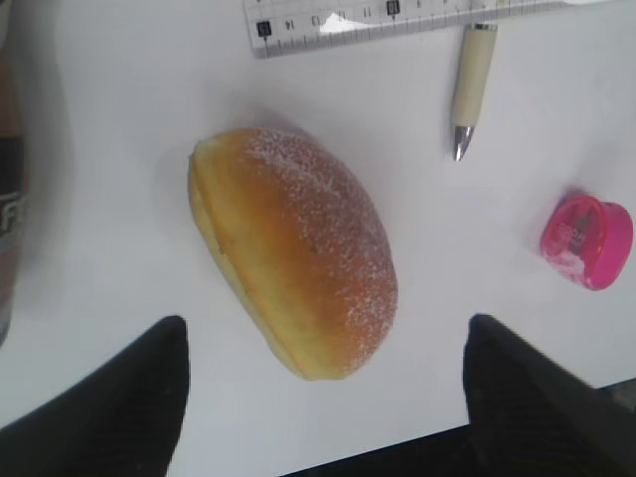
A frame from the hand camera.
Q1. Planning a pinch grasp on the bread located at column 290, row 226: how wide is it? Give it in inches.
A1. 2.3

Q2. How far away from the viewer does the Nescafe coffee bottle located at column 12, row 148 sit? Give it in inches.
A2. 6.3

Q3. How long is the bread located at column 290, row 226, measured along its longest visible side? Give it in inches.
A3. 3.9

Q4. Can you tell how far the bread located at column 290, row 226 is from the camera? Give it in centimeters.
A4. 15.9

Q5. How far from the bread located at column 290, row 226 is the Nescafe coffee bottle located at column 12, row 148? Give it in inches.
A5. 3.7

